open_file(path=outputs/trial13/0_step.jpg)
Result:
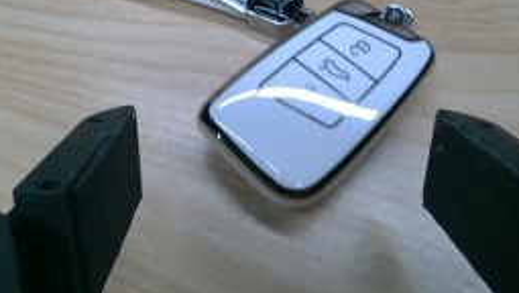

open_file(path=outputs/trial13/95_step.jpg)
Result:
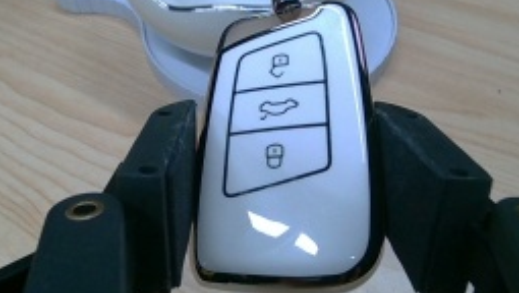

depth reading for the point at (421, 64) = 0.281 m
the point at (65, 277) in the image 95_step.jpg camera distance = 0.057 m
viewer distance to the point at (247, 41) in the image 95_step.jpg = 0.120 m
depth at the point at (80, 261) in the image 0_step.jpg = 0.068 m
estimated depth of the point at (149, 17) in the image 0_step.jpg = 0.159 m
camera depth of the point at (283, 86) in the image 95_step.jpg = 0.103 m
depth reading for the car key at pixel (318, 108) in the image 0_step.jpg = 0.119 m
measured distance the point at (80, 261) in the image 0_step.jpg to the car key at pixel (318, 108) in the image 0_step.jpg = 0.072 m
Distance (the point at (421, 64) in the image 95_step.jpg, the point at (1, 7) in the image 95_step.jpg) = 0.311 m
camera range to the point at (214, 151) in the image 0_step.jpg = 0.134 m
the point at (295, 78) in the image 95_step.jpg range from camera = 0.103 m
